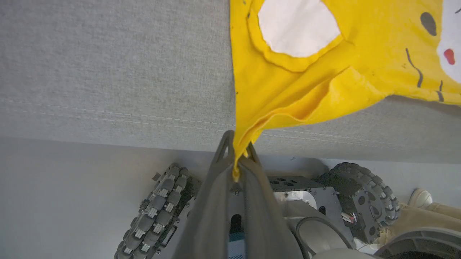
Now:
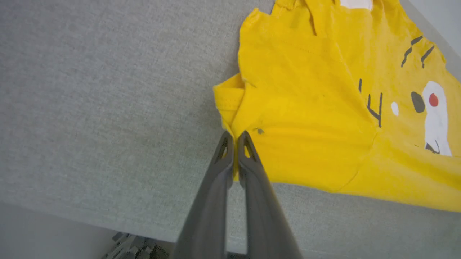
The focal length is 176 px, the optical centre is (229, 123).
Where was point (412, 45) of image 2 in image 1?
out of view
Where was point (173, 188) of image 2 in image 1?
[179, 76]
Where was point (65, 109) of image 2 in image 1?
[51, 9]
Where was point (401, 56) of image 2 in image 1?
out of view
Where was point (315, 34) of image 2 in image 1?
out of view
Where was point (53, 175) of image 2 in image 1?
[64, 80]
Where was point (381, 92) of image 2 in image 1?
out of view
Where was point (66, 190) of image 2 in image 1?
[81, 93]
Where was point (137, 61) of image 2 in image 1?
out of view
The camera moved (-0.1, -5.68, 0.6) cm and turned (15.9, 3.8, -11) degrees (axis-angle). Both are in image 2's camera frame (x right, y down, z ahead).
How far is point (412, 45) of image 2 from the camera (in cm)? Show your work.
In image 1: out of view, so can't triangulate
Depth ≈ 24.1 cm
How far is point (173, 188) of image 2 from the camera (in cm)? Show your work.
In image 1: (179, 76)
Lens distortion: small
Without the rotation = (179, 76) rotated by (-15.9, -3.8, 11) degrees = (174, 116)
Parallax in y = 116 - 188 = -72 px
Pixels from centre = 116 - 123 = -7 px
Depth = (focal length × move down - pixels from centre × move ahead) / parallax = (176 × (-5.68) - (-7) × 0.6) / (-72) = (-999.68 - (-4.2)) / (-72) = -995.48 / (-72) = 13.8 cm
